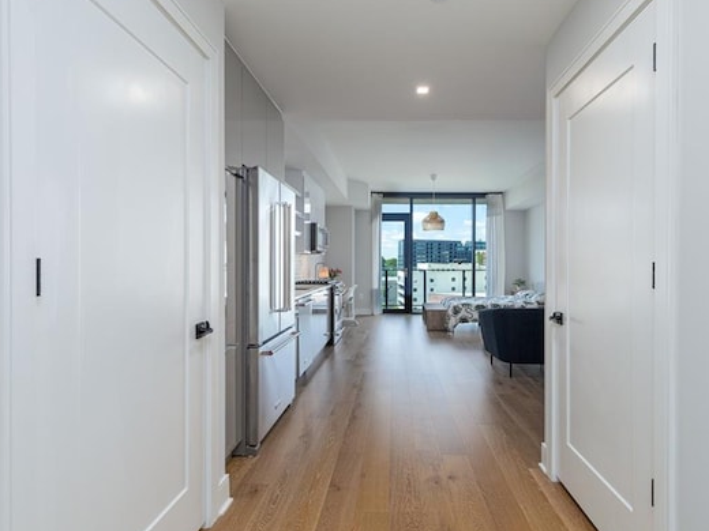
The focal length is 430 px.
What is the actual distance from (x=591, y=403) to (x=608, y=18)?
169 centimetres

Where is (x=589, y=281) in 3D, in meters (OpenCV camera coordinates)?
(1.10, 0.07, 1.95)

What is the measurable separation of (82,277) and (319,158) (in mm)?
4750

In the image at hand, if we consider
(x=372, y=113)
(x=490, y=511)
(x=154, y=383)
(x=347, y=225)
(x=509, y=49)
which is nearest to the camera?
(x=154, y=383)

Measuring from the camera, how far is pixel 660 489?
4.57 ft

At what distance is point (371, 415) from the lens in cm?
334

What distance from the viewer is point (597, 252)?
6.16 ft

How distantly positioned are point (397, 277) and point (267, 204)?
25.0ft

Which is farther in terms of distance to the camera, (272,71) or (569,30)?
(272,71)

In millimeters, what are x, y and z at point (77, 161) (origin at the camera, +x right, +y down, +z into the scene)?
(-758, -286, 1252)

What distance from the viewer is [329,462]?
8.49ft

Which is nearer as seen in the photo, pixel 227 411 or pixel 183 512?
pixel 183 512

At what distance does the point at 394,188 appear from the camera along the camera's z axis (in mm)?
9671

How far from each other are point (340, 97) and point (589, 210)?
2131 millimetres

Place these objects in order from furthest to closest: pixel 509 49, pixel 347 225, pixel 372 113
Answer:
pixel 347 225
pixel 372 113
pixel 509 49

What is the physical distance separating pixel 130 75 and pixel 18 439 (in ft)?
3.66

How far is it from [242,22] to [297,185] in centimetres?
381

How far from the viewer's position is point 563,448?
222 cm

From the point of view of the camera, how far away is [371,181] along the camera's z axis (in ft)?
29.0

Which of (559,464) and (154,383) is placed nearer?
(154,383)

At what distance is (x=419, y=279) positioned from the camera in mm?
10353

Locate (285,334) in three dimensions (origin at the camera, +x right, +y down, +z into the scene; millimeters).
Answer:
(-531, 540, 3435)

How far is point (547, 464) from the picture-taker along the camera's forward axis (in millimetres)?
2375
